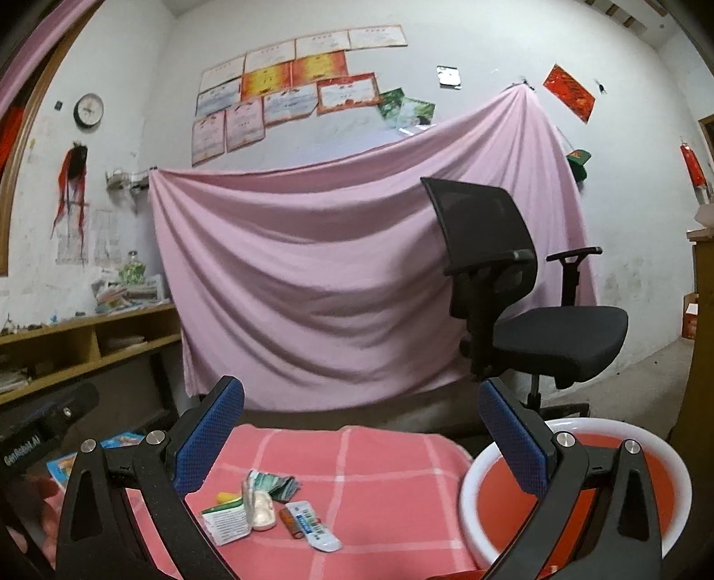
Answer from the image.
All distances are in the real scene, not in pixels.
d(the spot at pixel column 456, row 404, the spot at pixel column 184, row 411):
52.0 inches
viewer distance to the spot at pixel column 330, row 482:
9.4 inches
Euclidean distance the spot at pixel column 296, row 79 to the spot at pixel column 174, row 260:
39.0 inches
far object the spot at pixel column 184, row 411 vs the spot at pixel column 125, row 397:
the spot at pixel column 184, row 411
